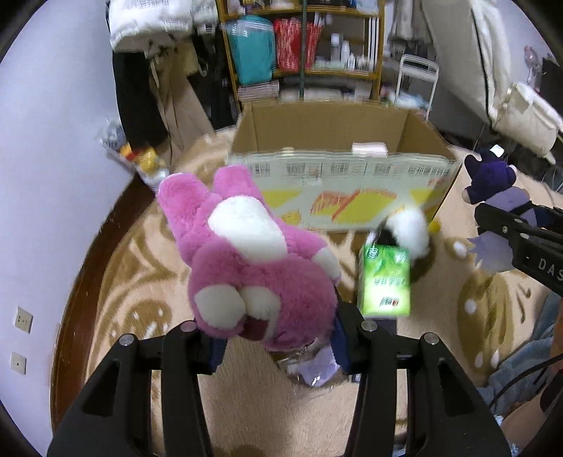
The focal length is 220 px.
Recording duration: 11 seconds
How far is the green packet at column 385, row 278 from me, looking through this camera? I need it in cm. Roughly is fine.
approx. 19 cm
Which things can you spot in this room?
I can see a pink and white plush toy, a purple plush toy, an open cardboard box, a green packet, black grippers, a patterned rug and a shelf.
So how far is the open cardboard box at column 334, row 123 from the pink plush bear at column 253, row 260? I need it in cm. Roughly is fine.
approx. 27 cm
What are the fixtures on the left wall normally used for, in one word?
Electricity
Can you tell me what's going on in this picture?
A black gripper is holding up a soft toy in front of an open box, with other items scattered on a rug in a cluttered room.
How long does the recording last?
The recording lasts 11 seconds.
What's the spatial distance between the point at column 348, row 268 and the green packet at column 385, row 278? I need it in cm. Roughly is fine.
approx. 5 cm
